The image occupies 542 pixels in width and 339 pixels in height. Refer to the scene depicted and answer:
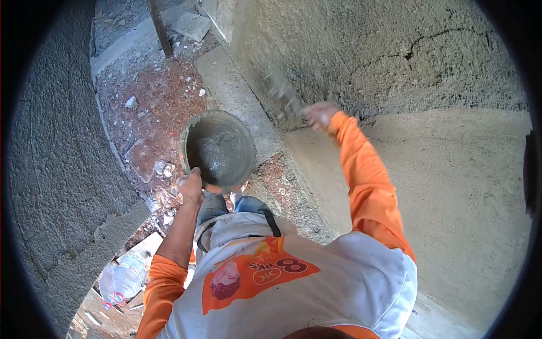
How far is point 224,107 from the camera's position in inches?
43.68

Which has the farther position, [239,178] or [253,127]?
[253,127]

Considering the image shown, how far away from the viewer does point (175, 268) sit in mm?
280

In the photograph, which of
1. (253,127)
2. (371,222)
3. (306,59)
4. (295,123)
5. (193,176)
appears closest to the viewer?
(371,222)

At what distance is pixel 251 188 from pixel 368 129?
97.6 cm

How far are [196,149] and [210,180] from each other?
12.2 centimetres

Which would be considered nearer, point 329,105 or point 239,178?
point 329,105

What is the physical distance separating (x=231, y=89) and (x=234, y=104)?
118 mm

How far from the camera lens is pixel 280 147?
4.070 feet

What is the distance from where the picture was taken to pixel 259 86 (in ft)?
3.29

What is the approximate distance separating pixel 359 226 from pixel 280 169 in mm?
999

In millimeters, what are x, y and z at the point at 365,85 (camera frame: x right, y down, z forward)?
(252, -245, 382)

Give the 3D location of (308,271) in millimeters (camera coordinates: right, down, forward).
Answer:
(51, 141, 221)

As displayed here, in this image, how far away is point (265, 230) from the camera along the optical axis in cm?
43.4

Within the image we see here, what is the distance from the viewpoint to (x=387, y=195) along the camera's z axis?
0.30m

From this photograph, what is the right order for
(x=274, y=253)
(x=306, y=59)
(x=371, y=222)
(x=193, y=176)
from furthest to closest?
(x=306, y=59) → (x=193, y=176) → (x=274, y=253) → (x=371, y=222)

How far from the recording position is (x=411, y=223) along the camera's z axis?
458mm

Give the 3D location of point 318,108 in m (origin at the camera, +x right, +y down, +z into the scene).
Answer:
(0.120, -0.177, 0.433)

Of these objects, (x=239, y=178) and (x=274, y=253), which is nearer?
(x=274, y=253)

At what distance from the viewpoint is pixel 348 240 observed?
27.0 cm

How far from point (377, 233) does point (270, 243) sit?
0.679 feet

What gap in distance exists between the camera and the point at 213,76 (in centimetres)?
103.5

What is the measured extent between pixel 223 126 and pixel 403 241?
0.59 meters
